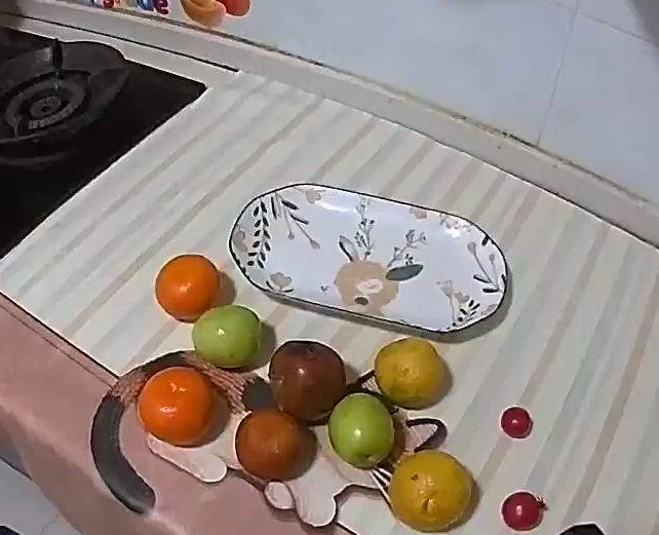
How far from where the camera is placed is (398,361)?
1.715 feet

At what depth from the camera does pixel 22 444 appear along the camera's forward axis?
558mm

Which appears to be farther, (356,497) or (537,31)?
(537,31)

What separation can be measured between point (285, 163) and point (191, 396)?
35.3 cm

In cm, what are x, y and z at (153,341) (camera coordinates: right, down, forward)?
(-16.8, 6.9, 58.4)

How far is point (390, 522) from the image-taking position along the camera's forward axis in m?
0.48

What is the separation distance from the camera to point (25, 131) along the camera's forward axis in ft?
2.44

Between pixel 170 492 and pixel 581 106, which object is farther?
pixel 581 106

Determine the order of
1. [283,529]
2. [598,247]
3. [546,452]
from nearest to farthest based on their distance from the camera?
[283,529] < [546,452] < [598,247]

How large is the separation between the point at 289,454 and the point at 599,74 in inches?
19.85

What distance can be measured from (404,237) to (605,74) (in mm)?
288

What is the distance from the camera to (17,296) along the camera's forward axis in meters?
0.61

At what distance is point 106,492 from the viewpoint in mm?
486

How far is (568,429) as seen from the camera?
53.7cm

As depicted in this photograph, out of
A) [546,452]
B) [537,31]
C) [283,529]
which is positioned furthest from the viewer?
[537,31]

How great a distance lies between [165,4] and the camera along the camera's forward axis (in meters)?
0.89

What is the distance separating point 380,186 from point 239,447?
1.225 feet

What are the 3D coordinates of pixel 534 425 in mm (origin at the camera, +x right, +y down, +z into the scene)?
(187, 139, 538)

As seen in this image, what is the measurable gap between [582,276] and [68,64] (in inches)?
29.91

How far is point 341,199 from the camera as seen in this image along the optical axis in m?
0.69

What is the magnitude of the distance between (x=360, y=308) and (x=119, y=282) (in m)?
0.25

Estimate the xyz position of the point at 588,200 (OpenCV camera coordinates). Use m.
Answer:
(0.314, -0.087, 0.719)
